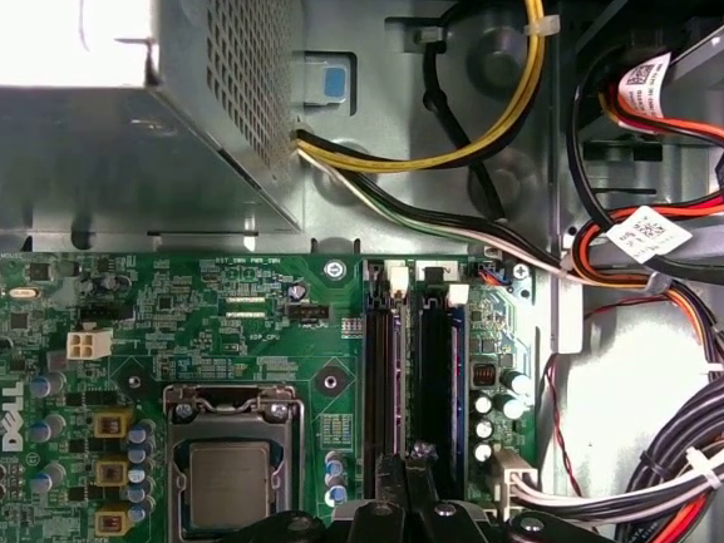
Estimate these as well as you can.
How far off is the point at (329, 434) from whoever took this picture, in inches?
~7.5 in
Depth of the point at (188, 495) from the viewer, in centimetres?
~18.4 cm
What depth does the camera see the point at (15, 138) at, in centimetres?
~7.1 cm
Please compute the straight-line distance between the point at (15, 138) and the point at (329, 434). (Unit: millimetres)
~150 mm
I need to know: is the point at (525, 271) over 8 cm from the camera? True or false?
true
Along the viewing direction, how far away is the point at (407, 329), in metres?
~0.188 m
